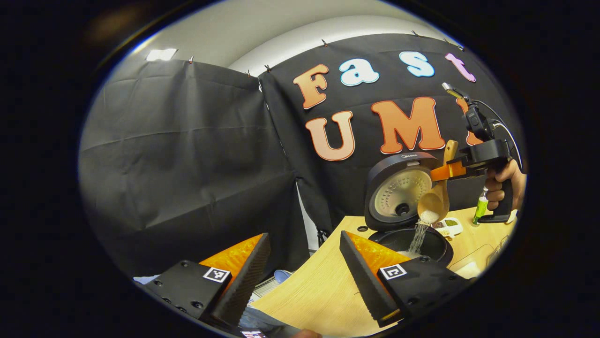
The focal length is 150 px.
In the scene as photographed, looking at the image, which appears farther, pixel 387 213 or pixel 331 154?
pixel 331 154

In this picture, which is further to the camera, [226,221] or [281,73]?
[281,73]

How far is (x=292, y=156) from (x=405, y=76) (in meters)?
1.01

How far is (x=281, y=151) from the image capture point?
3.717 ft

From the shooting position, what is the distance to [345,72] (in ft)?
2.33

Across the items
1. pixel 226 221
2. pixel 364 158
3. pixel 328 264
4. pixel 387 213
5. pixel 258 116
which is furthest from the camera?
pixel 258 116

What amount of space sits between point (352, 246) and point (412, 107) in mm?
807

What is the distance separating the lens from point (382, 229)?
38.4cm

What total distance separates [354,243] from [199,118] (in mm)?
786

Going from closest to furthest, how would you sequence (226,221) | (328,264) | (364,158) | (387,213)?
(387,213) < (328,264) < (226,221) < (364,158)

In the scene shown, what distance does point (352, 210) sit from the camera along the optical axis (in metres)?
1.00

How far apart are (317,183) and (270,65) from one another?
128.7 cm

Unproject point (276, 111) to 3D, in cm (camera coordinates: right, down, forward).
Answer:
(-18.4, -52.3, 107.9)

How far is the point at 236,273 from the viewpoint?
0.07 m

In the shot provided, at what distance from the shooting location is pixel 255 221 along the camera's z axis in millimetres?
784

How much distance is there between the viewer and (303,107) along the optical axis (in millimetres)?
962

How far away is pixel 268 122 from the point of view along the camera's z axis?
3.538 ft

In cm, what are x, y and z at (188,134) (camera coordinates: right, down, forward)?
(-48.9, -17.7, 50.8)

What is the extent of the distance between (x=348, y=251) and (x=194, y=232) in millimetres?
625

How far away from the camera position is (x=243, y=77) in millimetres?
891

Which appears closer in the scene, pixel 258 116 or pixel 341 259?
pixel 341 259

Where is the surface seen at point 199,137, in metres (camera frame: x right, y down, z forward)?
(-0.460, -0.167, 0.560)

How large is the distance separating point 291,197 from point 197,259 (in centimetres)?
84.1
